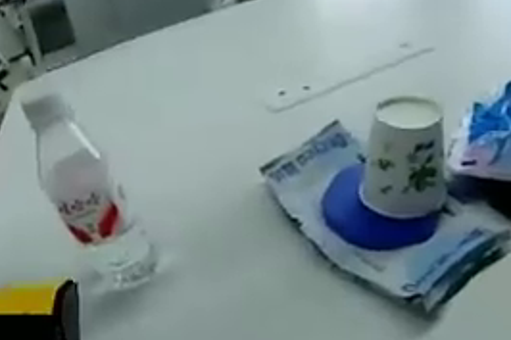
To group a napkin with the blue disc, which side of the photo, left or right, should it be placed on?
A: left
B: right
B: right
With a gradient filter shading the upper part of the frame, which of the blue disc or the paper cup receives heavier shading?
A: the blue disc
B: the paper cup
B: the paper cup
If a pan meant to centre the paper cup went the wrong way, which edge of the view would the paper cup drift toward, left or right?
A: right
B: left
A: right
